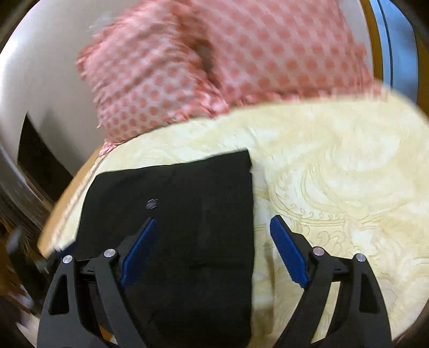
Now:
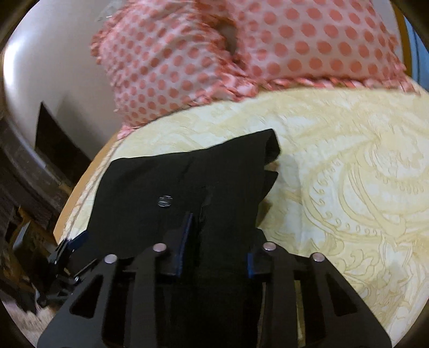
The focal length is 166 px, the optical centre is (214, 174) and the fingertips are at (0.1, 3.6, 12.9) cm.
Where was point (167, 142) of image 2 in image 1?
[149, 157]
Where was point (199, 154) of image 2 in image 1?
[181, 167]
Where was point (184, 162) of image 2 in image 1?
[167, 174]
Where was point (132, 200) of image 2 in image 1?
[117, 210]
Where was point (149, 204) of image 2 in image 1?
[137, 214]
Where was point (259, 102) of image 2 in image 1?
[231, 118]
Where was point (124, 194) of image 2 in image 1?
[110, 205]
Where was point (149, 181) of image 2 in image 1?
[133, 192]
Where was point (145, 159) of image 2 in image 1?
[129, 172]
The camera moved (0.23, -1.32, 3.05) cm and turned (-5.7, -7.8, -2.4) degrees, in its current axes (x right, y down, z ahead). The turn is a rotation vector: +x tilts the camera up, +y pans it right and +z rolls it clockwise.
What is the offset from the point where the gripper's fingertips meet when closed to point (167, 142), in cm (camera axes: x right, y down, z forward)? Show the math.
Match in image 1: (149, 157)
Lens distortion: small
Corrected for the turn = (149, 157) rotated by (5.7, 7.8, 2.4) degrees = (174, 139)
Parallax in x = 174 − 167 = 7 px, too small to triangulate
Estimated depth ≈ 32.3 cm
Right of the camera ≈ -9.6 cm
Down from the camera ≈ -6.5 cm
From the fingertips = (right, down, depth) − fingertips = (-9.6, -6.5, 32.3) − (0.1, 3.6, 12.9) = (-9.7, -10.1, 19.4) cm
Between the fingers? no
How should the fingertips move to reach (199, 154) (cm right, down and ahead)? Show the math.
Match in image 1: (181, 167)
Lens distortion: small
Corrected for the turn = (181, 167) rotated by (5.7, 7.8, 2.4) degrees = (204, 150)
Parallax in x = 204 − 199 = 5 px, too small to triangulate
Estimated depth ≈ 20.0 cm
Right of the camera = (x − centre x) × depth / focal length = (199 − 214) × 20.0 / 166 = -1.8 cm
Down from the camera = (y − centre y) × depth / focal length = (154 − 174) × 20.0 / 166 = -2.4 cm
From the fingertips = (right, down, depth) − fingertips = (-1.8, -2.4, 20.0) − (0.1, 3.6, 12.9) = (-1.9, -6.0, 7.1) cm
Between the fingers? no
